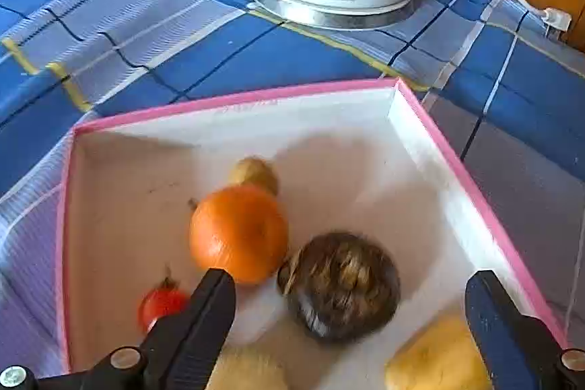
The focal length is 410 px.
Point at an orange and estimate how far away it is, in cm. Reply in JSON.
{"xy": [237, 232], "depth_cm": 15.1}
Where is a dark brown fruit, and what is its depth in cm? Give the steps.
Location: (338, 286)
Endpoints: (303, 246), (380, 327)
Size in the image = sqrt((380 - 303)**2 + (327 - 246)**2) = 112 px
Physical size ~ 4.5 cm
Depth = focal length * physical size / size in the image = 410 * 4.5 / 112 = 16.5 cm
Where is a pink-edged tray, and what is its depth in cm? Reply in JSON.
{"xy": [357, 155], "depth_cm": 23.1}
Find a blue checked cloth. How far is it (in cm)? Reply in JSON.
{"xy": [40, 16], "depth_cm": 25.9}
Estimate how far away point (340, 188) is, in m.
0.215
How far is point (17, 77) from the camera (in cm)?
22.7
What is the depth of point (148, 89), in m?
0.241
